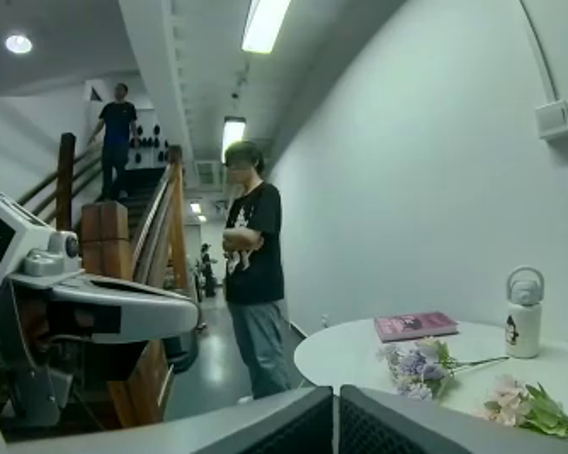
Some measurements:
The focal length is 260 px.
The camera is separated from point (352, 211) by 1.55 m.
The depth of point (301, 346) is 0.72 m.
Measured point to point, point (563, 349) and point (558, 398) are 0.23 m apart.
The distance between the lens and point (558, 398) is 0.22 m.
